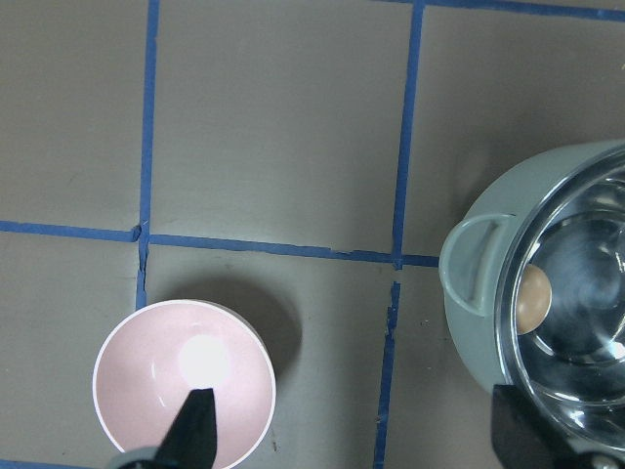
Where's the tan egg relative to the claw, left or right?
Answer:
right
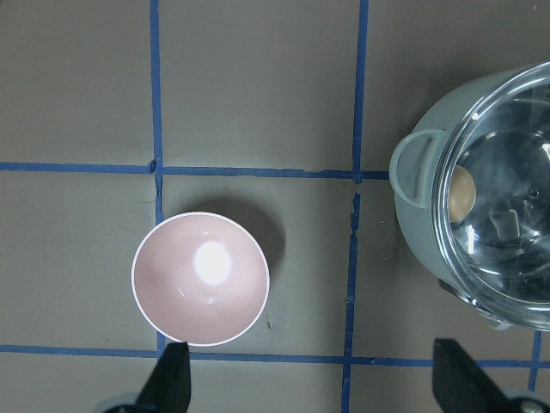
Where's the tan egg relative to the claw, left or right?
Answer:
right
